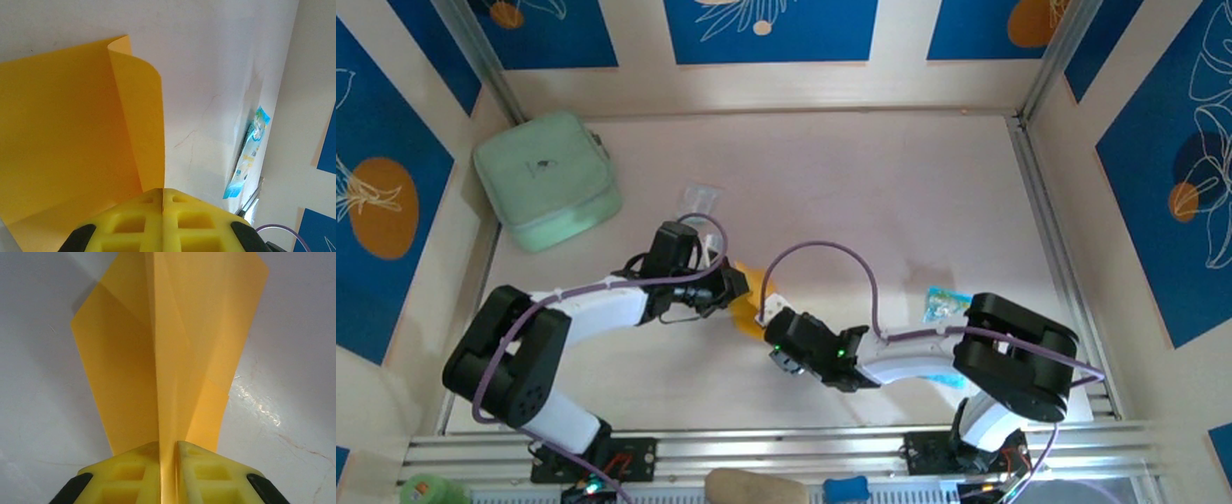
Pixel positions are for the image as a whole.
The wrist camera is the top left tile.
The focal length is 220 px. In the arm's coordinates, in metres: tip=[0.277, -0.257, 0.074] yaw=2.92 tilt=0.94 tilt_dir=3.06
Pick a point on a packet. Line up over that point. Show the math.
Packet: pixel (247, 155)
Going straight down, the gripper lands at: (84, 161)
Error right in the picture ~ 0.308 m
Error up in the picture ~ -0.129 m (measured in the arm's xy plane; from this camera angle, the point appears above the landing spot)
Picture right, in the arm's axes = (cos(yaw), sin(yaw)) = (cos(2.92), sin(2.92)) = (-0.976, 0.220)
Picture up, in the arm's axes = (-sin(yaw), cos(yaw)) = (-0.220, -0.976)
Move = error right * picture right + error up * picture up = 0.308 * (-0.976, 0.220) + (-0.129) * (-0.220, -0.976) = (-0.272, 0.194) m
New position = tip + move = (0.277, -0.257) + (-0.272, 0.194) = (0.005, -0.063) m
Distance to move = sqrt((-0.272)**2 + 0.194**2) = 0.334 m
Lined up already (within 0.02 m)? 0.334 >= 0.02, so no
